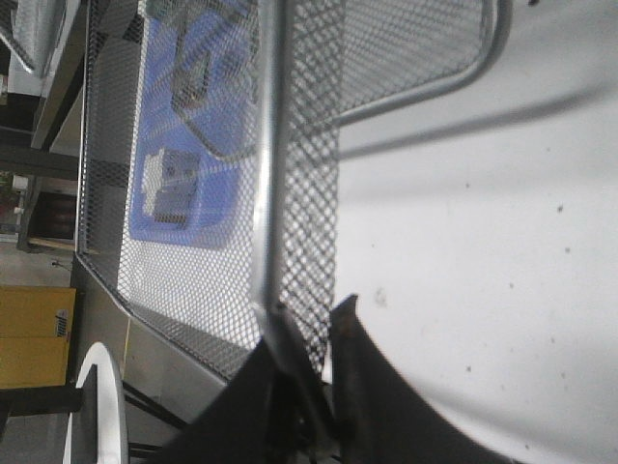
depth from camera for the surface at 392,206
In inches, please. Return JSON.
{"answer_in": 9.2}

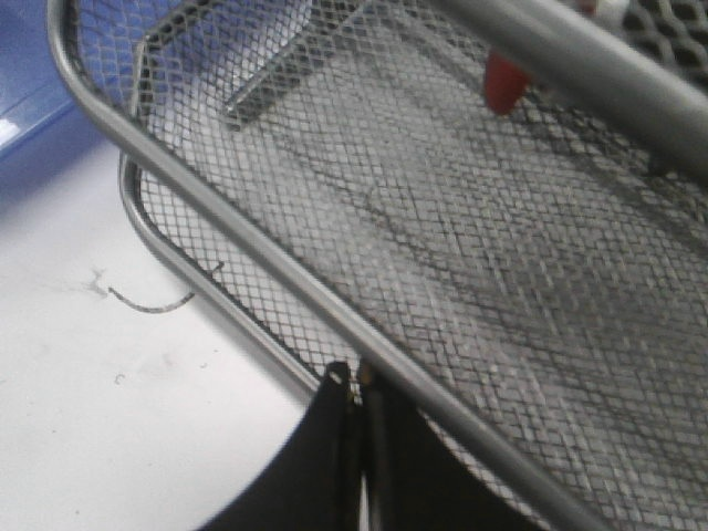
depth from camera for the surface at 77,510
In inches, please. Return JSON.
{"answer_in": 6.8}

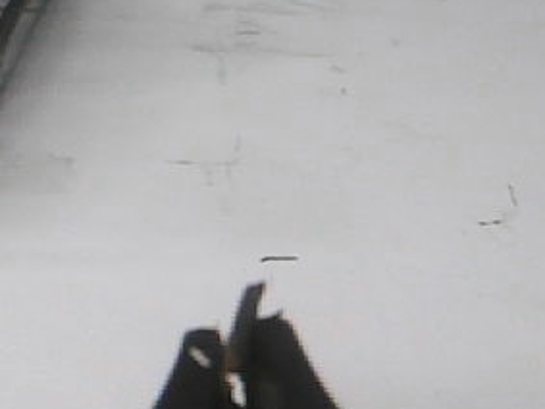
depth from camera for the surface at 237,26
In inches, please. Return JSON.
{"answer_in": 22.5}

